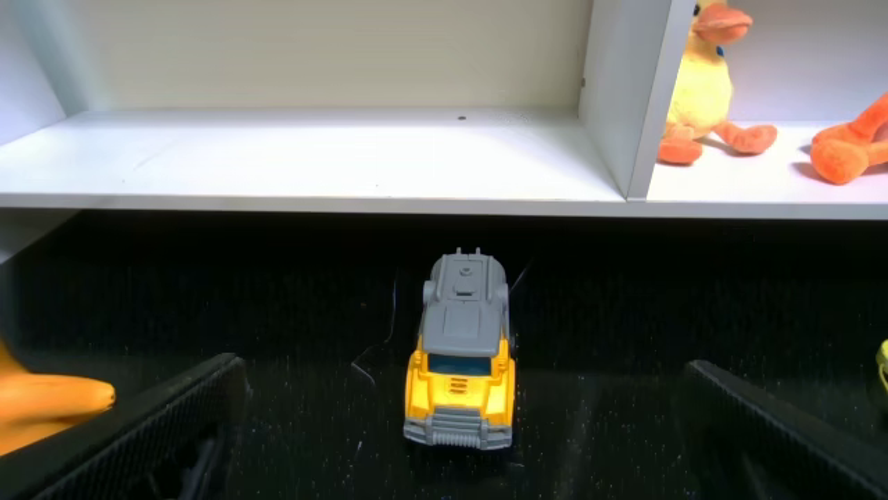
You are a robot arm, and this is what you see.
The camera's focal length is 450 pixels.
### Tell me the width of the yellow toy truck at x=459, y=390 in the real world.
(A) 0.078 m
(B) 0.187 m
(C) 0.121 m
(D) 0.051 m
(D)

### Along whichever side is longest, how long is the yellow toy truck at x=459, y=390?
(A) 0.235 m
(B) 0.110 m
(B)

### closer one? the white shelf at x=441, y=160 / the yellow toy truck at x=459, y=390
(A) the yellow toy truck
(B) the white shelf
(A)

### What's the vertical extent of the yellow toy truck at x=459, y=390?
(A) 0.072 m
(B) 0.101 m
(A)

